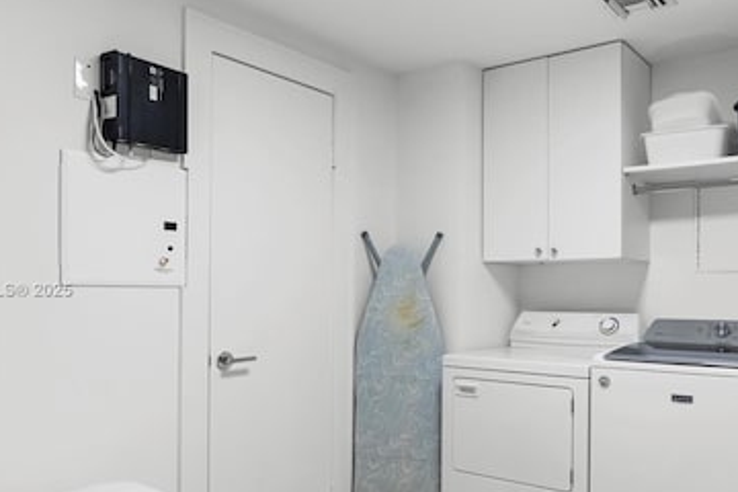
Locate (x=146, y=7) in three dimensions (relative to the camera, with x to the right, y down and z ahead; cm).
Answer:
(-78, -85, 267)

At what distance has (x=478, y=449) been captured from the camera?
3017 mm

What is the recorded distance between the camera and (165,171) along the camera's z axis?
2.64 metres

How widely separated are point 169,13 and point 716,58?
2402mm

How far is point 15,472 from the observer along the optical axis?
221 centimetres

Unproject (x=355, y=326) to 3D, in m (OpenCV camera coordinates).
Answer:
(-0.06, 0.40, 3.39)

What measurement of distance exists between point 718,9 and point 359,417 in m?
2.41

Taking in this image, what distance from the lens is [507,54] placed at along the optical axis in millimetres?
3324

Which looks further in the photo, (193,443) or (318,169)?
(318,169)

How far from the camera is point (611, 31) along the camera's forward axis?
9.71 feet

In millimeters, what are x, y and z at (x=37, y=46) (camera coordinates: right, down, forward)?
(-1026, -623, 2373)

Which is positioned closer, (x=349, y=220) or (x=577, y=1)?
(x=577, y=1)

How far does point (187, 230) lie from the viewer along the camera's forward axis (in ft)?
8.88

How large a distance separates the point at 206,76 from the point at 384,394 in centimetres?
161

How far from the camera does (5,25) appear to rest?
2.30 meters

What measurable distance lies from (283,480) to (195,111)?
158cm

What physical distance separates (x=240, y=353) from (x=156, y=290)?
460mm

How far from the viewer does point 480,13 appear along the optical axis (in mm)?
2866

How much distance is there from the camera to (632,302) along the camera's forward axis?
3272mm

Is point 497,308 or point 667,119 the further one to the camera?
point 497,308

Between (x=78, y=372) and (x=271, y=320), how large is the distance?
82 cm
